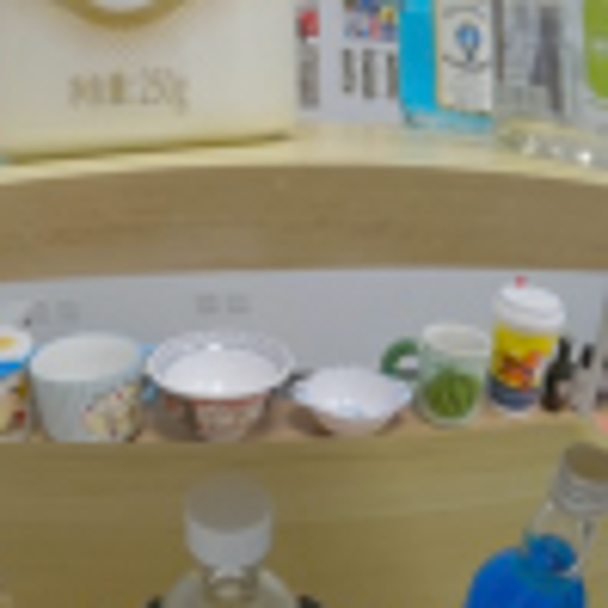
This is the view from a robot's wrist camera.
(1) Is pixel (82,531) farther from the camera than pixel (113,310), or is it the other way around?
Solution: pixel (113,310)
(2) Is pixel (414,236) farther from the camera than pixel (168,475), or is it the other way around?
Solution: pixel (168,475)
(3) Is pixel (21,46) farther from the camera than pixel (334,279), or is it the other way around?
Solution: pixel (334,279)
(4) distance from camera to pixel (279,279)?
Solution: approximately 2.000 m
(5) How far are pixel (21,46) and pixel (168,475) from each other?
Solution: approximately 0.238 m
